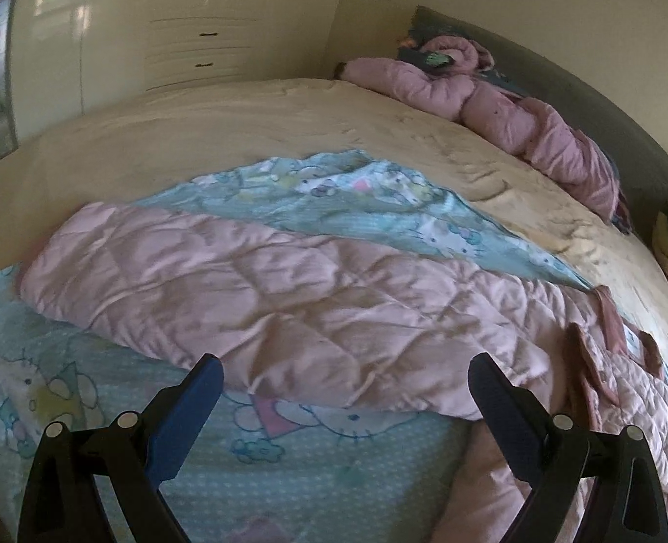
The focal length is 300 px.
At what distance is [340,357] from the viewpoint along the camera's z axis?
0.579 feet

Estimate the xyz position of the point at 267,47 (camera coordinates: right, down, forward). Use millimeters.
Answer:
(-483, -1582, 1676)

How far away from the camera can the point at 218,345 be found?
0.168m

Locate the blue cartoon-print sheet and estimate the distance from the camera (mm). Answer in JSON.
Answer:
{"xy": [296, 492], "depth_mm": 140}

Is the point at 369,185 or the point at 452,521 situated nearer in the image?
the point at 452,521

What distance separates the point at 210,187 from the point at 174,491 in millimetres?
326

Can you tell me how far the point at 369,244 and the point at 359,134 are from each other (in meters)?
0.466

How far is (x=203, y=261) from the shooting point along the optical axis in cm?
21.8

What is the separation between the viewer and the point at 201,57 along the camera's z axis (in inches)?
52.99

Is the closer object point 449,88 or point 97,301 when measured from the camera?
point 97,301

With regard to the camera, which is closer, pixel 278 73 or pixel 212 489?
pixel 212 489

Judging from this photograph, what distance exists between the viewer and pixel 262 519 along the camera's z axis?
0.402 feet

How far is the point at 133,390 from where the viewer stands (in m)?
0.156

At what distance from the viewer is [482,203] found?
1.716ft

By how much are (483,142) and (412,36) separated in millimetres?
749

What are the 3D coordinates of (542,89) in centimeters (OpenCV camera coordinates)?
(123.4, -109.7, 123.4)

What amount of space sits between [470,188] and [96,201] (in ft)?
2.154

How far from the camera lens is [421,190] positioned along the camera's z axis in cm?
47.3
